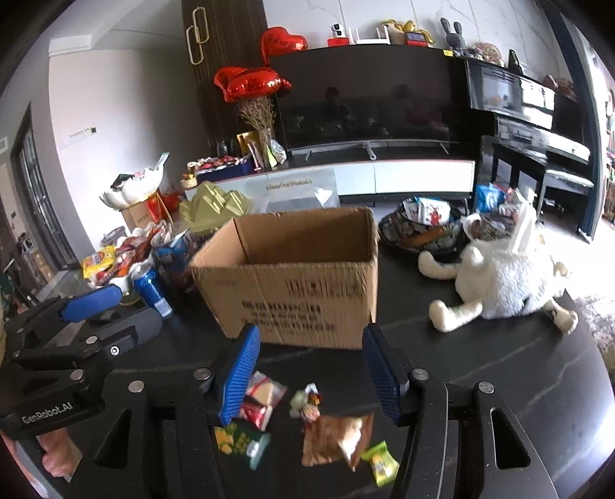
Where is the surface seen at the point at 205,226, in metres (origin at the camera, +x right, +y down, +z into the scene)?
(-0.244, -0.087, 0.507)

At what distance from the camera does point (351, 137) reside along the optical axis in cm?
142.1

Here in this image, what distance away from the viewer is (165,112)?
2.169 metres

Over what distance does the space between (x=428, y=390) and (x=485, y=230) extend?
0.504 metres

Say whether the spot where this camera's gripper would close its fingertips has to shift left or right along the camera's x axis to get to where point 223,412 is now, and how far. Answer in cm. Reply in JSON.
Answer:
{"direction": "left", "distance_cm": 3.0}

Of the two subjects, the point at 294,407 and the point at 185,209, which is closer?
the point at 294,407

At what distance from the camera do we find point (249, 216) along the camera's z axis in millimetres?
383

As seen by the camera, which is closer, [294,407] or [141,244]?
[294,407]

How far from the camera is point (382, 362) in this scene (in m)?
0.084

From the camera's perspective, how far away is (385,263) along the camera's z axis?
46.2 centimetres

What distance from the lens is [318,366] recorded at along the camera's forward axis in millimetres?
308

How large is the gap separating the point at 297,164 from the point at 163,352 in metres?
1.312

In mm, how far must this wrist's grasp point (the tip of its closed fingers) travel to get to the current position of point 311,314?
153

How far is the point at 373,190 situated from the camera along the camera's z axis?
133.8cm

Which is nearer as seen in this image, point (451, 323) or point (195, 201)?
point (451, 323)

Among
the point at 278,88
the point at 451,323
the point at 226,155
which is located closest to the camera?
the point at 451,323

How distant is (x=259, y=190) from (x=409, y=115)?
1.366 m

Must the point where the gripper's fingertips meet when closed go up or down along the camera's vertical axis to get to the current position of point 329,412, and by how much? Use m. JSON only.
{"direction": "down", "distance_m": 0.146}

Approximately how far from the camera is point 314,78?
1167 millimetres

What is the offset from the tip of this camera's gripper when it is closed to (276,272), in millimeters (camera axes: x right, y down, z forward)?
(-38, -28, 120)

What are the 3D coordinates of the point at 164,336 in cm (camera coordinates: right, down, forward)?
(-28.9, 14.1, 38.7)

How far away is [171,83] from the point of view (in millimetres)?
2095

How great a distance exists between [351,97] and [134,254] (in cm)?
147.9

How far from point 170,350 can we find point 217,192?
14.22 inches

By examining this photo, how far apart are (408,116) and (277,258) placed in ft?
4.808

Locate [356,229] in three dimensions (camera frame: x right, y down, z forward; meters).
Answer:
(0.070, -0.054, 0.360)

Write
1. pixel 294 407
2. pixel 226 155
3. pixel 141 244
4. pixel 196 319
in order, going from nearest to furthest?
pixel 294 407 → pixel 196 319 → pixel 141 244 → pixel 226 155
